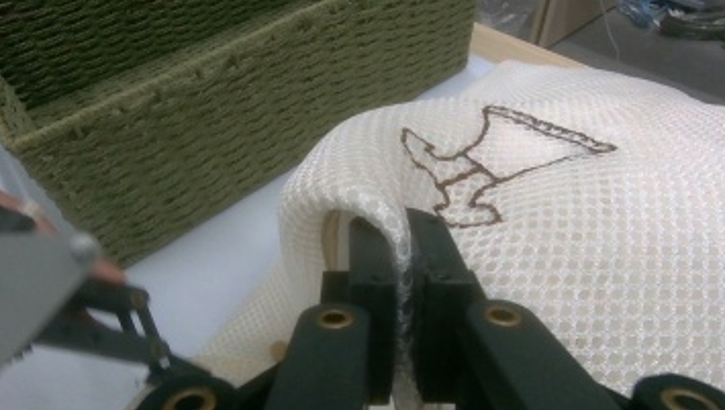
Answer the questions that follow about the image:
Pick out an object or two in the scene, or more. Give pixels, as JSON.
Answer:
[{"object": "brown outline drawing", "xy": [491, 160]}]

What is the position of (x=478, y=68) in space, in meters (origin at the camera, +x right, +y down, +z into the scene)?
(0.114, -0.134, 0.442)

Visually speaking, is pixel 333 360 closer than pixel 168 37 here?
Yes

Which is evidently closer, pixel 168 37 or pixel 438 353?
pixel 438 353

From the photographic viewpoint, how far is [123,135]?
0.832 ft

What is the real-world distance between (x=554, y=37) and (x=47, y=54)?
63.39 inches

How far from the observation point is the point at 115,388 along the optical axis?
0.245 meters

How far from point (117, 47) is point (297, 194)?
1.418 feet

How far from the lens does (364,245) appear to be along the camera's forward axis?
9.0 cm

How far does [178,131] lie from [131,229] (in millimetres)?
74

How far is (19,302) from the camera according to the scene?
0.330 ft

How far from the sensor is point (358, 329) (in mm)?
67

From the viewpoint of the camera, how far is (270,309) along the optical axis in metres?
0.266

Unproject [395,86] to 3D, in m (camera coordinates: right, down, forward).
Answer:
(0.028, -0.102, 0.388)

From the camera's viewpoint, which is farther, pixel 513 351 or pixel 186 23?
pixel 186 23

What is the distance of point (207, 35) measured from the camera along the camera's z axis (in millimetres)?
502

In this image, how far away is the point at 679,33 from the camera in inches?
63.44

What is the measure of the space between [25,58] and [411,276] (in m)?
0.477
